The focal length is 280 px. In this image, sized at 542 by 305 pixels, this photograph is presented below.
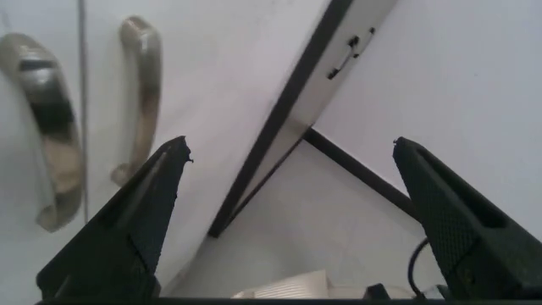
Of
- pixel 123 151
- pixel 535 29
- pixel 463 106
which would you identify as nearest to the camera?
pixel 123 151

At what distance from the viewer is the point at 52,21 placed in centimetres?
11.3

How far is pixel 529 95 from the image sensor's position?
91.0cm

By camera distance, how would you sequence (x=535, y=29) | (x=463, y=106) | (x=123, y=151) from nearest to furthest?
(x=123, y=151) → (x=535, y=29) → (x=463, y=106)

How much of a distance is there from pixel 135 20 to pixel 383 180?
1.186 metres

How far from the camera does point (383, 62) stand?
1088mm

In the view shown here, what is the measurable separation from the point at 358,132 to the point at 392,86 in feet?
0.744

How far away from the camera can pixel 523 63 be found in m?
0.913

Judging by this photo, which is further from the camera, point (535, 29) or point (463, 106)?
point (463, 106)

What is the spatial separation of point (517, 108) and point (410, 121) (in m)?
0.355

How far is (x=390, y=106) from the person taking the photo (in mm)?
1134

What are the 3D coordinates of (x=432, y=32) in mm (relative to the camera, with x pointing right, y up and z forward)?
(587, 448, 979)

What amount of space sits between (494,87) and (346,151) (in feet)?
1.907

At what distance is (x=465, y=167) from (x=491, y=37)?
1.575 ft

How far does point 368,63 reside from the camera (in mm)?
1106

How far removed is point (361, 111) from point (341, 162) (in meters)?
0.238

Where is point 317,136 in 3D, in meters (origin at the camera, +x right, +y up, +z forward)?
(0.215, 0.089, 1.256)

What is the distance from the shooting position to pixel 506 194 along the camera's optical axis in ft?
3.559

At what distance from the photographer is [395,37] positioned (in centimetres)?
103.8

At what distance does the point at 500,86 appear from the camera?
977mm

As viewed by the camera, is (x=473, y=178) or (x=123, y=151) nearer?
(x=123, y=151)

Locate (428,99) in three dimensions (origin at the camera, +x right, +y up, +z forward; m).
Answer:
(0.607, 0.217, 1.038)
